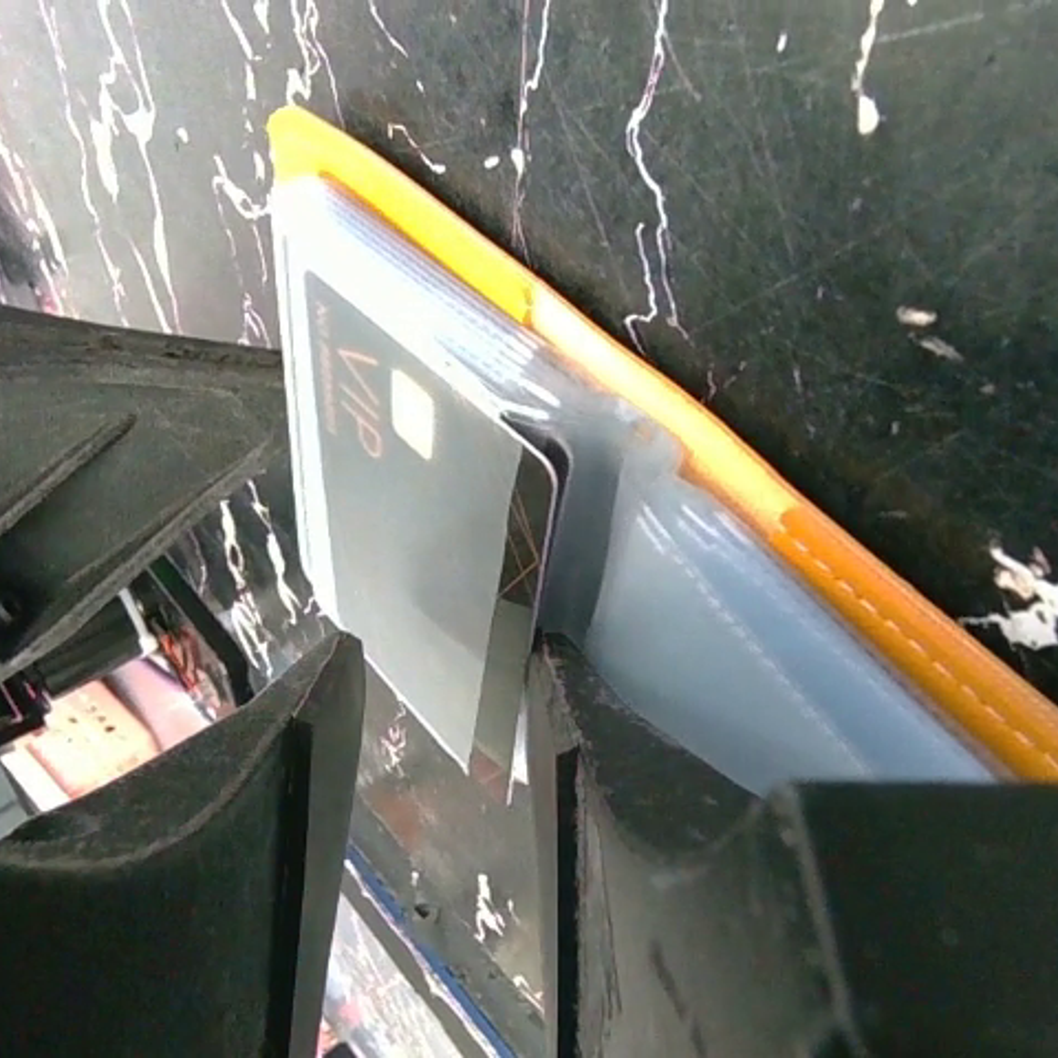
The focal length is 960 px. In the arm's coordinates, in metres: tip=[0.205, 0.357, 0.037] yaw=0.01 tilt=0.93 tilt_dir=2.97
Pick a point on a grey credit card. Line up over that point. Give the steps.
Grey credit card: pixel (437, 479)
Going straight down, the gripper lands at: (475, 631)
Error right in the image ≈ -0.009 m
Error up in the image ≈ 0.026 m
Image right, in the arm's axes = (cos(yaw), sin(yaw)) = (cos(0.01), sin(0.01)) = (1.000, 0.010)
Image up, in the arm's axes = (-sin(yaw), cos(yaw)) = (-0.010, 1.000)
Move = error right · image right + error up · image up = -0.009 · (1.000, 0.010) + 0.026 · (-0.010, 1.000) = (-0.009, 0.026) m
Goal = tip + move = (0.205, 0.357) + (-0.009, 0.026) = (0.196, 0.383) m
Length of the move = √((-0.009)² + 0.026²) = 0.028 m
Already lined up (within 0.02 m)? 0.028 ≥ 0.02, so no
